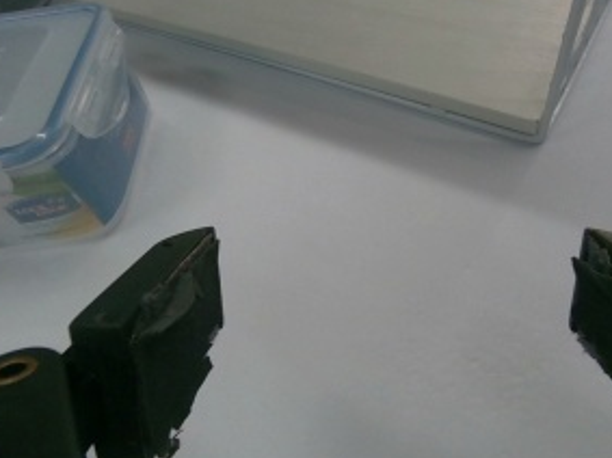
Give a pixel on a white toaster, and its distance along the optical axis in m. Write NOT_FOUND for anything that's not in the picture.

NOT_FOUND

whats closer to the camera the food box or the spot at pixel (597, 249)
Write NOT_FOUND for anything that's not in the picture.

the spot at pixel (597, 249)

